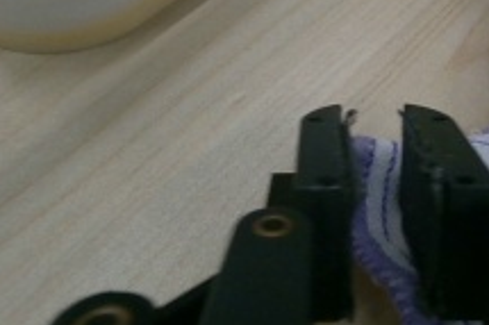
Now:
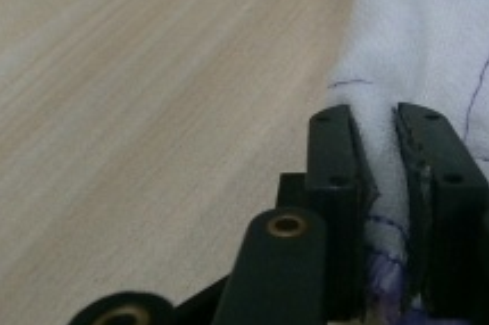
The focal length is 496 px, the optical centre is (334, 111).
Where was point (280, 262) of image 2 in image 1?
on the gripper
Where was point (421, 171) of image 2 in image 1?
on the gripper
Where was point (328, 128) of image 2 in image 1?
on the gripper
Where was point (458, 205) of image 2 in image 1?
on the gripper
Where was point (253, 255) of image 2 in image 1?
on the gripper
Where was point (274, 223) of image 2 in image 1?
on the gripper
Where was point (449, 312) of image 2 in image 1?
on the gripper
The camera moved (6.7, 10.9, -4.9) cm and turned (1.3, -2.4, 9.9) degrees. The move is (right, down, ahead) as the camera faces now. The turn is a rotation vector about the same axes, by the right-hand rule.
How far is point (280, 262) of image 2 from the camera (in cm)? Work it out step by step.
Match in image 1: it moves with the camera, so can't triangulate
Depth by eye ≈ 6.2 cm
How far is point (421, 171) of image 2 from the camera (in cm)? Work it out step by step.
Match in image 1: it moves with the camera, so can't triangulate
Depth by eye ≈ 8.0 cm
